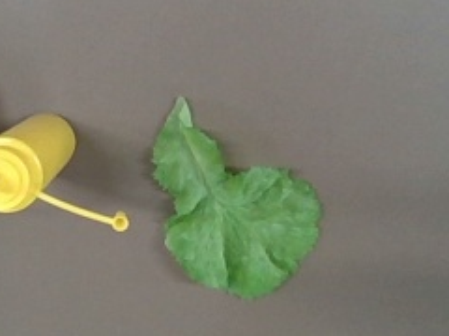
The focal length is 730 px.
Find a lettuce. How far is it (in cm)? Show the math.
Position in the image: (238, 215)
Edge pixels: (154, 166), (298, 264)
Apparent span = sqrt((298 - 154)**2 + (264 - 166)**2) = 174 px
True span ~ 14.1 cm
Depth = focal length * true span / apparent span = 730 * 14.1 / 174 = 59.2 cm
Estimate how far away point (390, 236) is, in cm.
58.4
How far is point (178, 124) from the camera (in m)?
0.570
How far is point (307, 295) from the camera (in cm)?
59.5
